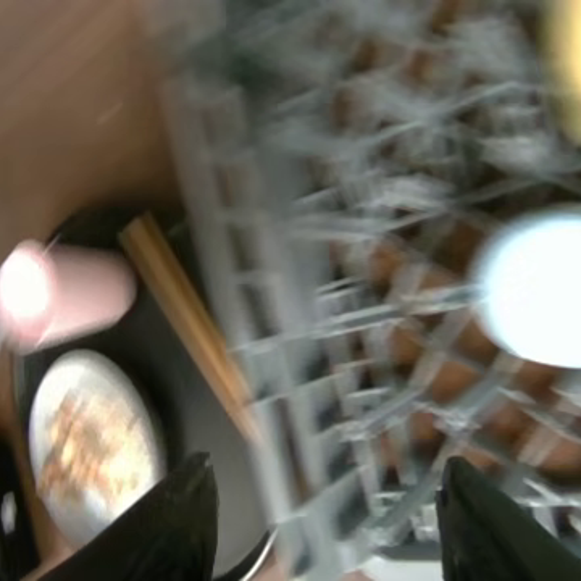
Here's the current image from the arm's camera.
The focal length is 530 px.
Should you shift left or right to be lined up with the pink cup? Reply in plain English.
I'd say left.

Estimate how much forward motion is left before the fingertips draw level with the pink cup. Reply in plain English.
31.9 cm in the pointing direction.

